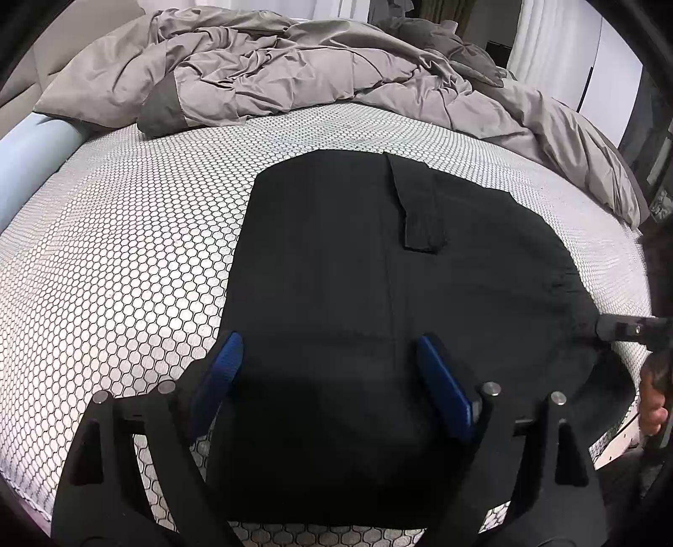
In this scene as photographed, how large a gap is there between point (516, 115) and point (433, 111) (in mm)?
309

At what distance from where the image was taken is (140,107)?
0.399m

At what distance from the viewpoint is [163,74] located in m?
0.387

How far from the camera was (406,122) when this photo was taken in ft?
1.845

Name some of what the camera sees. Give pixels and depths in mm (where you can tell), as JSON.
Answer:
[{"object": "crumpled grey duvet", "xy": [294, 70], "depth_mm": 498}, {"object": "black pants", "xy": [378, 294]}, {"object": "bed", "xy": [126, 260]}]

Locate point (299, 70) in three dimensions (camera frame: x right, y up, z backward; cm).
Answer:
(-7.3, 48.2, -49.9)

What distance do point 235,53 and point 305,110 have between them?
24.4 centimetres

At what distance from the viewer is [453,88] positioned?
0.582 meters

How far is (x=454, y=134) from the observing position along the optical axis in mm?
573

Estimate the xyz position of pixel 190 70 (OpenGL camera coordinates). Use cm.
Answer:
(-30.0, 42.7, -38.0)

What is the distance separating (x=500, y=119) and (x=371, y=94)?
0.402 m

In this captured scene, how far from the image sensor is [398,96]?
1.936ft

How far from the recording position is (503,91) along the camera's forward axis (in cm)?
54.7

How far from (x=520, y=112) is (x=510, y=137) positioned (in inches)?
4.57

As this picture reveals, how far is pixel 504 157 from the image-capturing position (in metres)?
0.530
